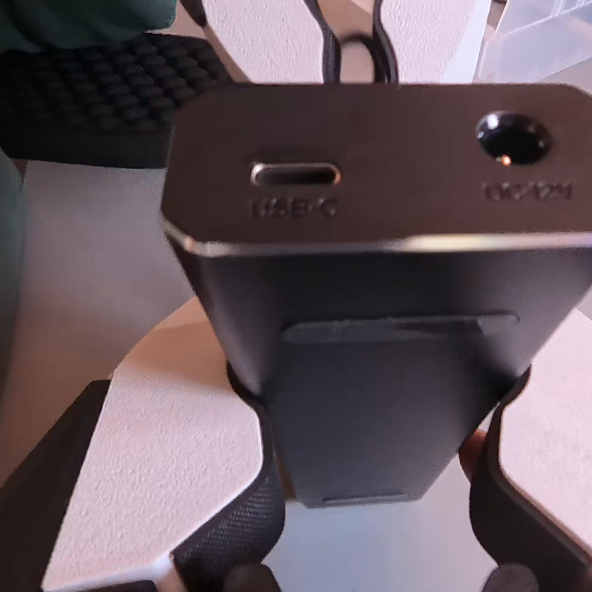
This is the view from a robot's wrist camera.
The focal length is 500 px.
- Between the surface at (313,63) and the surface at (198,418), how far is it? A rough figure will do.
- 3 inches
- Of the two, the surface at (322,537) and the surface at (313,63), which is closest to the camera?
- the surface at (313,63)
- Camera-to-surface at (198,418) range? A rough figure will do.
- 3 inches
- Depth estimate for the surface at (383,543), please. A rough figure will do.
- 7 inches
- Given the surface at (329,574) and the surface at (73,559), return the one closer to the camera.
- the surface at (73,559)
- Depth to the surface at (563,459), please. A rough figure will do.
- 3 inches
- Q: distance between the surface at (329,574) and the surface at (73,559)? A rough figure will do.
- 6 inches
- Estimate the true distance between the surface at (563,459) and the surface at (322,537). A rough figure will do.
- 6 inches
